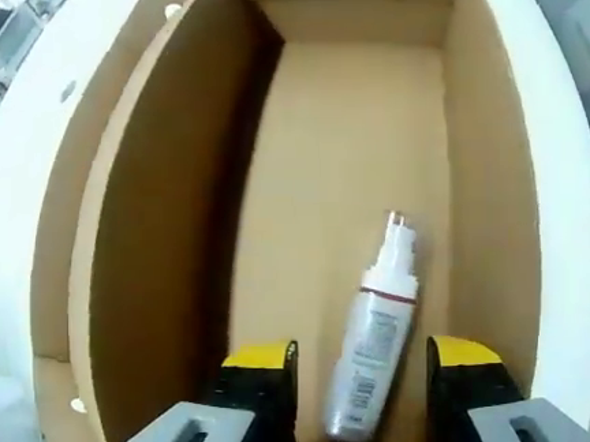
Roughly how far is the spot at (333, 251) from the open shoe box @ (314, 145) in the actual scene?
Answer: That's roughly 2.7 inches.
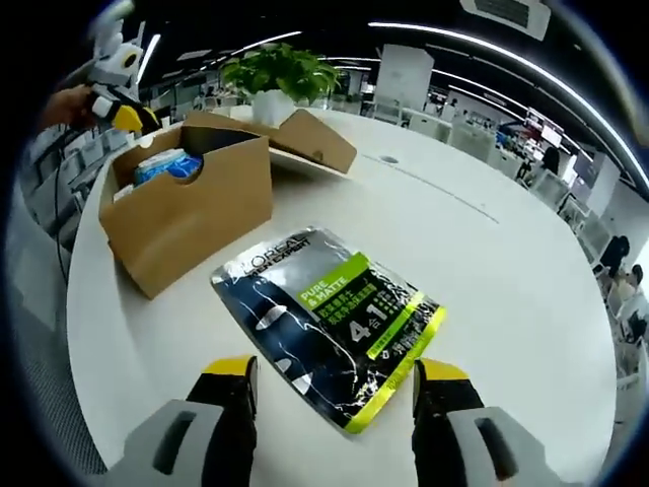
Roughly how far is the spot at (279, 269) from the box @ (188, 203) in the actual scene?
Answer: That's roughly 3.6 inches.
